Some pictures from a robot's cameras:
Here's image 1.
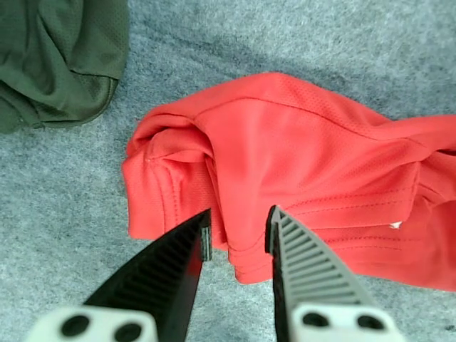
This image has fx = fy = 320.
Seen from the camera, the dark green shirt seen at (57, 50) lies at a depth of 14.0 cm.
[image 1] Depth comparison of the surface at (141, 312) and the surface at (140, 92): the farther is the surface at (140, 92).
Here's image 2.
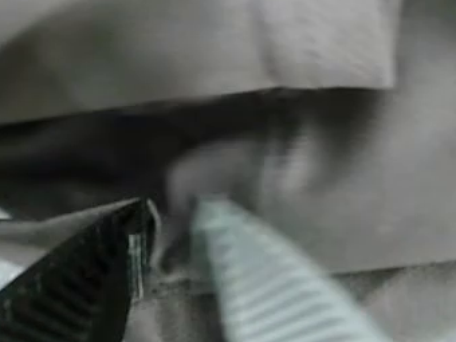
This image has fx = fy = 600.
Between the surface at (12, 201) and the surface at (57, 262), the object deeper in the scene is the surface at (12, 201).
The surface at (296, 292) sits 10.0 cm from the camera.
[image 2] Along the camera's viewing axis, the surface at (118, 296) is 11.3 cm out.
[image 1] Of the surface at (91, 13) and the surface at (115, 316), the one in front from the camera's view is the surface at (115, 316).
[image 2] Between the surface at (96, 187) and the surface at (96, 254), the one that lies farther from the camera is the surface at (96, 187).
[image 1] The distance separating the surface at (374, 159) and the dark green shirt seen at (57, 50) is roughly 15.4 cm.
